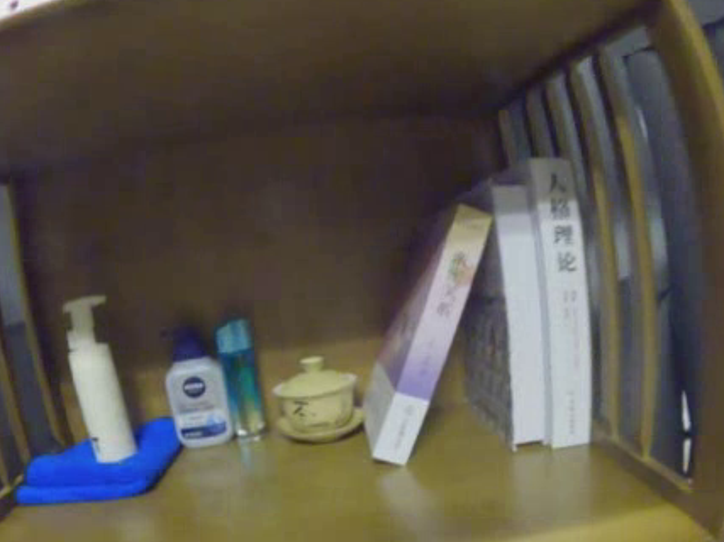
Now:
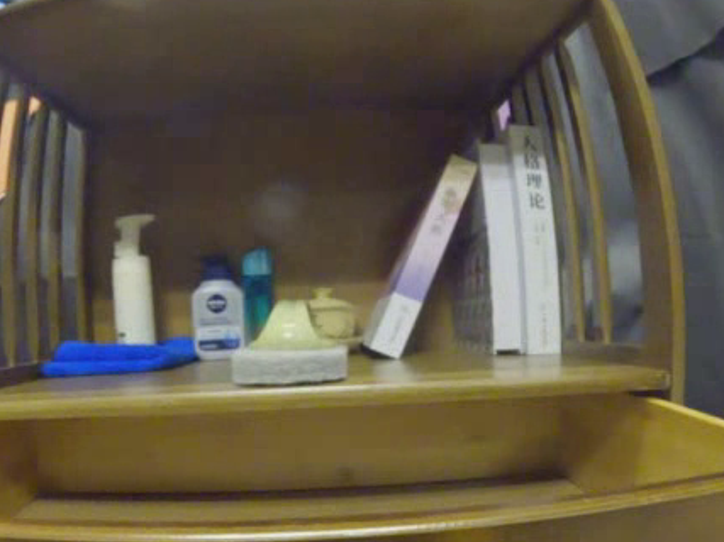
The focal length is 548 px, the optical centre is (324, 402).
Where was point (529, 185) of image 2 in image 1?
[557, 241]
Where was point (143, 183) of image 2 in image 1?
[89, 250]
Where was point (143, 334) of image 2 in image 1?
[117, 438]
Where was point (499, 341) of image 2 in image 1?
[520, 430]
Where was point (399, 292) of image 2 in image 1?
[402, 389]
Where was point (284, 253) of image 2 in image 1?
[265, 312]
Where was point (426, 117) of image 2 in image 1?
[423, 125]
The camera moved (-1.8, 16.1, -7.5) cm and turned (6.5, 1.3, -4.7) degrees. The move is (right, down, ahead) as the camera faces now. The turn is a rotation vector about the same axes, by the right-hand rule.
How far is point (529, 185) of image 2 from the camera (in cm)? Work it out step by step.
In image 1: (557, 241)
Lens distortion: too large to triangulate
Estimated depth ≈ 47.2 cm
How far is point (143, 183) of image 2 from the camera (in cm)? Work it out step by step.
In image 1: (89, 250)
Lens distortion: too large to triangulate
Estimated depth ≈ 62.1 cm
